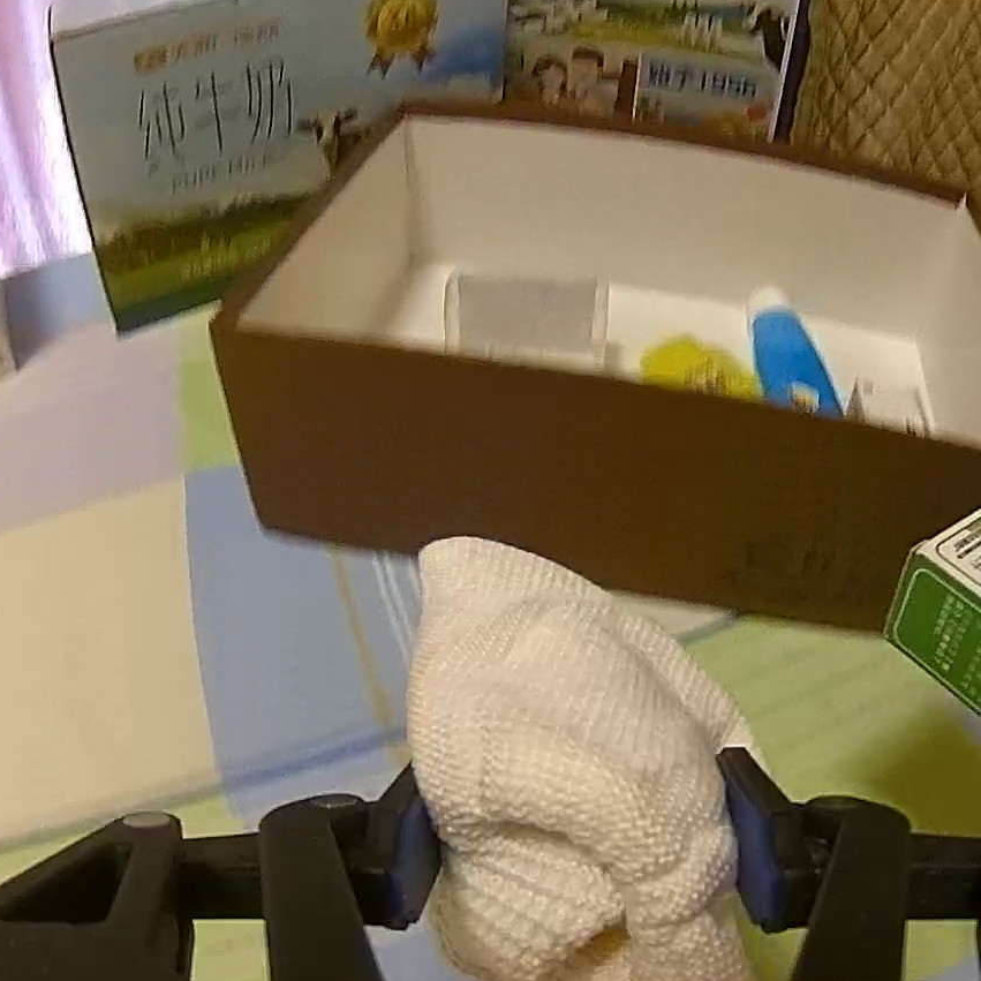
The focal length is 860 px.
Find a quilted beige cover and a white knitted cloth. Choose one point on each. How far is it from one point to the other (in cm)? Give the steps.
Quilted beige cover: pixel (929, 74), depth ~ 67.5 cm
White knitted cloth: pixel (564, 730), depth ~ 12.6 cm
Gap in the image plane ~ 58.2 cm
Depth gap = 67.5 - 12.6 = 54.9 cm
Distance = sqrt(gap in the image plane**2 + depth gap**2) = sqrt(58.2**2 + 54.9**2) = 80.0 cm
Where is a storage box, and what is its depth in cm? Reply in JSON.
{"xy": [371, 434], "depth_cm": 32.2}
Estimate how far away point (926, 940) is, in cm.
28.1
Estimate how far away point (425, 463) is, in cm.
33.1
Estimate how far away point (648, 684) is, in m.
0.144
